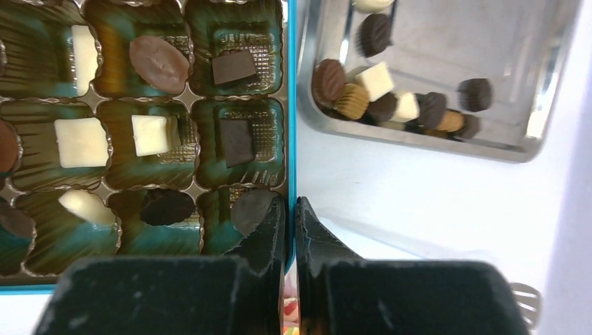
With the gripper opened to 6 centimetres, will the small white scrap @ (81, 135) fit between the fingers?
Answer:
Yes.
